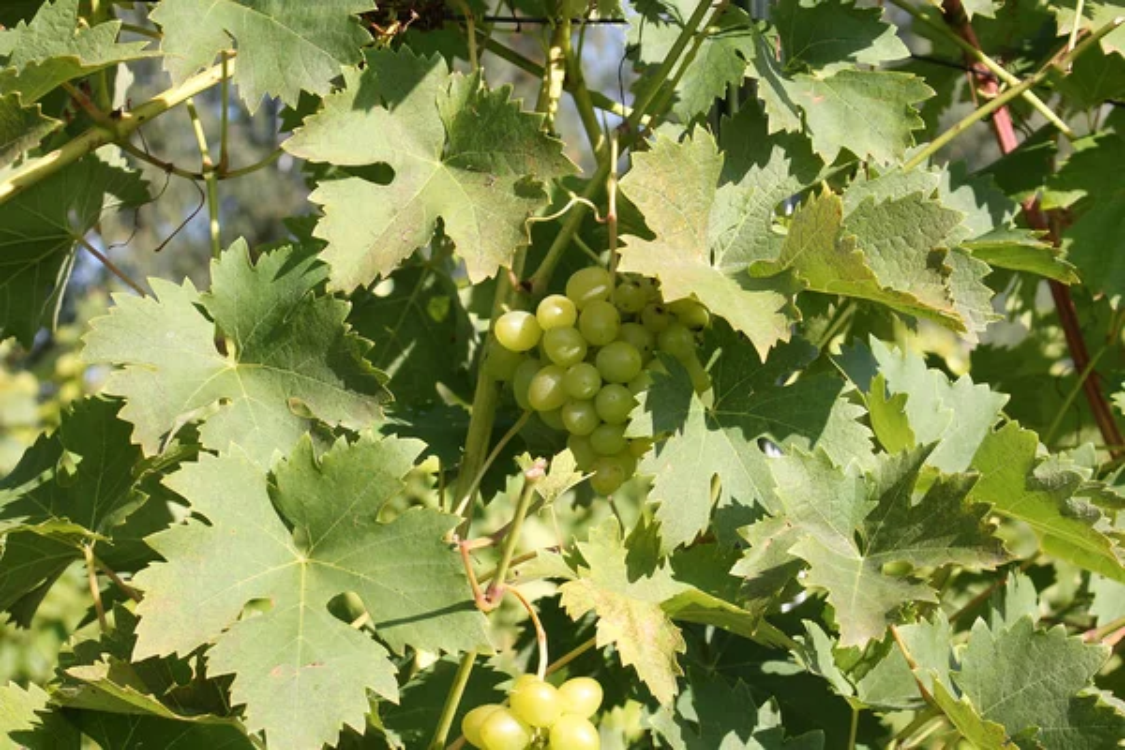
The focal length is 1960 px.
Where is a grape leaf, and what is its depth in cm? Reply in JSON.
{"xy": [252, 364], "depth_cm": 87.7}
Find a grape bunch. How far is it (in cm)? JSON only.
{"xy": [597, 362], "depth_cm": 86.3}
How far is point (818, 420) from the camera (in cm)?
86.5
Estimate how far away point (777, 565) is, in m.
0.802
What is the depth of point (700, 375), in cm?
86.7
